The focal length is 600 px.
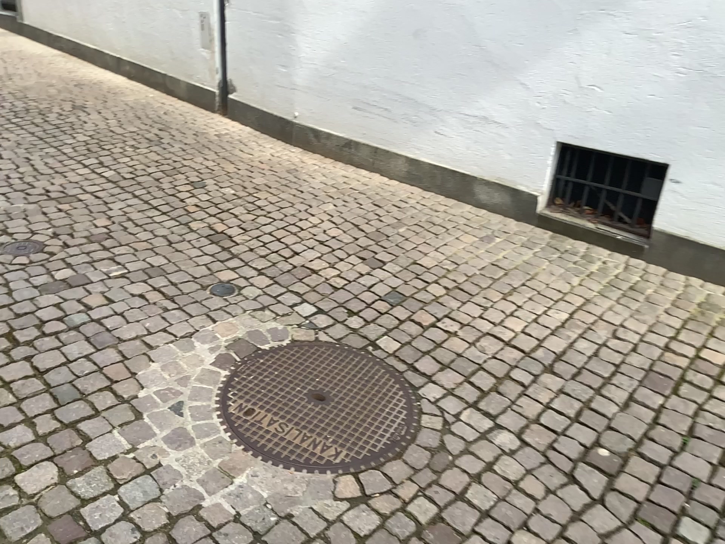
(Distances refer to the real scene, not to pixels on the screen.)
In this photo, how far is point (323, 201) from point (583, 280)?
5.32ft

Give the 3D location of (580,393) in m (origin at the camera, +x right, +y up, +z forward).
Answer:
(0.86, -0.47, 2.32)

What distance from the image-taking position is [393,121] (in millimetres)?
4086

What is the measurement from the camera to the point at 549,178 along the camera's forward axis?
348 centimetres

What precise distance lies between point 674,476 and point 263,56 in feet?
13.3

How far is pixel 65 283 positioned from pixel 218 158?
6.34ft

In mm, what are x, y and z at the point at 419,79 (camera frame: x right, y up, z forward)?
(400, 1232, 3852)

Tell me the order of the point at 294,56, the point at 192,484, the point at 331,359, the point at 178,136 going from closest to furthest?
the point at 192,484, the point at 331,359, the point at 294,56, the point at 178,136

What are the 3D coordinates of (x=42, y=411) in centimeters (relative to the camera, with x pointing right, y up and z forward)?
(-101, -45, 195)

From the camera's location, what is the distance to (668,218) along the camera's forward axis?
3.13 m

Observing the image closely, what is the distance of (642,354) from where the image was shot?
8.34ft

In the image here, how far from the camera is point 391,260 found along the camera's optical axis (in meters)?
3.18

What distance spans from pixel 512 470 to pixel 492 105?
231 centimetres

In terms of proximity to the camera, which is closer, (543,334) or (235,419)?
(235,419)

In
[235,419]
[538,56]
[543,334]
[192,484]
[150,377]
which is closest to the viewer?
[192,484]

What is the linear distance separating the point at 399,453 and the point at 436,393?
0.37 m

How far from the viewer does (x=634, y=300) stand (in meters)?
2.91

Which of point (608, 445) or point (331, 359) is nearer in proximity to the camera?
point (608, 445)

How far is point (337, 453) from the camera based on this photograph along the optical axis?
1969 mm

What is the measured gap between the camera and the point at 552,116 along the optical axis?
11.0 feet

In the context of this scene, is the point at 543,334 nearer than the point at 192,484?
No

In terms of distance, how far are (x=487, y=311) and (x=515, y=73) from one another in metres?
1.49

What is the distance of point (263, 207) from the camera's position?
367 centimetres
